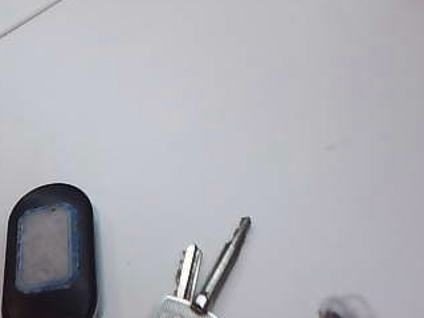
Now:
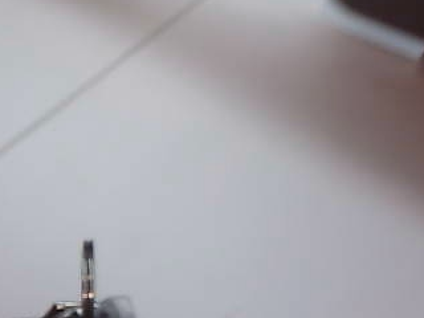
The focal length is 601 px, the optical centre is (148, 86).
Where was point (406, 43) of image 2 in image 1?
out of view
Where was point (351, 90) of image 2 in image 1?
out of view
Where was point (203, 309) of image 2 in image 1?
[294, 144]
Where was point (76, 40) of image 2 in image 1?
out of view
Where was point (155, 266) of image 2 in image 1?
[235, 104]
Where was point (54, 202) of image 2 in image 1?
[117, 45]
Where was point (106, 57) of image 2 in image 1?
out of view
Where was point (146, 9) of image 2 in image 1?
out of view
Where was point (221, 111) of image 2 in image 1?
out of view
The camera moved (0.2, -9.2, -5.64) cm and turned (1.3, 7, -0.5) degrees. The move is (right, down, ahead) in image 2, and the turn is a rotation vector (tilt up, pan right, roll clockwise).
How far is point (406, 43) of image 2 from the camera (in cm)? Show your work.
Match in image 1: out of view, so can't triangulate
Depth by eye ≈ 50.1 cm
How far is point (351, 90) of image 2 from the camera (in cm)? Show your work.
Match in image 1: out of view, so can't triangulate
Depth by eye ≈ 46.4 cm
